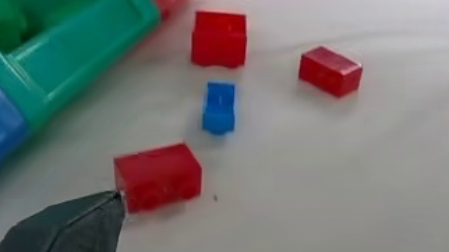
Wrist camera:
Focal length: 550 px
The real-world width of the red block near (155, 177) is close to 2.3 centimeters.
